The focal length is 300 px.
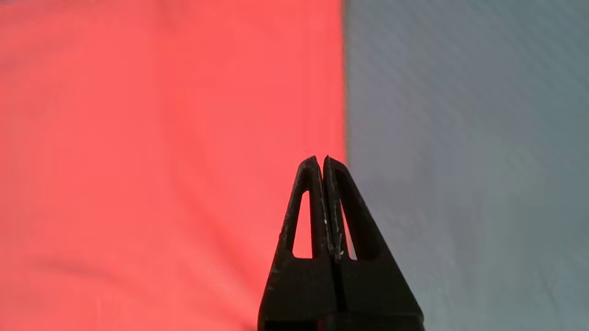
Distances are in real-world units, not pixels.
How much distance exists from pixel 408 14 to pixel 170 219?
20.4cm

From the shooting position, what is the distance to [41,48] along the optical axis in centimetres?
17.9

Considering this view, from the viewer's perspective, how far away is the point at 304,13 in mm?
180

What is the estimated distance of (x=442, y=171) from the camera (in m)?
0.206

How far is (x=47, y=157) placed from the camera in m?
0.195

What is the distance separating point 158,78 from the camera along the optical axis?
0.185 m

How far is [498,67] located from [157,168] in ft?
0.759

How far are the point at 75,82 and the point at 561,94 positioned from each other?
1.024 feet

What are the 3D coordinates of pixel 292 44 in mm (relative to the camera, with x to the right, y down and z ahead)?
(-2, -76, 184)

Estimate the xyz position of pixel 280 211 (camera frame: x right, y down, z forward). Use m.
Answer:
(-0.011, 0.031, 0.206)

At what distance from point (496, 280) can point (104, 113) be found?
12.11 inches

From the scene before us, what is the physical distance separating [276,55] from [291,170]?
0.244ft

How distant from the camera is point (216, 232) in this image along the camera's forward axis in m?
0.208

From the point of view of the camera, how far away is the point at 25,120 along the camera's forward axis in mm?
189

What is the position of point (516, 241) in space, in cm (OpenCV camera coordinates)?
(16.6, 5.6, 22.1)

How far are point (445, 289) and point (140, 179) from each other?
0.243m

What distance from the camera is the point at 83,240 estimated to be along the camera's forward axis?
20.9 cm

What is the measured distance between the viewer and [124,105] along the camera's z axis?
188 mm
